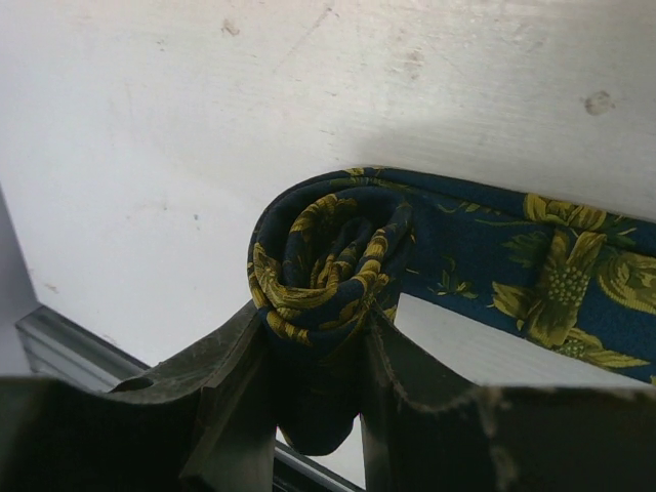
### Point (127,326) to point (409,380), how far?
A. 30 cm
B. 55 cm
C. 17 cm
A

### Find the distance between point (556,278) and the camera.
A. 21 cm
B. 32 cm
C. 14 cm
C

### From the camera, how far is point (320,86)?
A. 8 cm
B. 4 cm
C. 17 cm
C

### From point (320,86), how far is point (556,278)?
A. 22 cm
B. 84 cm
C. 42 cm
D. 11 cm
D

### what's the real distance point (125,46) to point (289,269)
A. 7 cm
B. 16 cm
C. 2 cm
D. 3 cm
B

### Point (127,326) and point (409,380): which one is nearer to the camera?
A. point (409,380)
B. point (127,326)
A

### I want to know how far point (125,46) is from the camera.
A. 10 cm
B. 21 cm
B

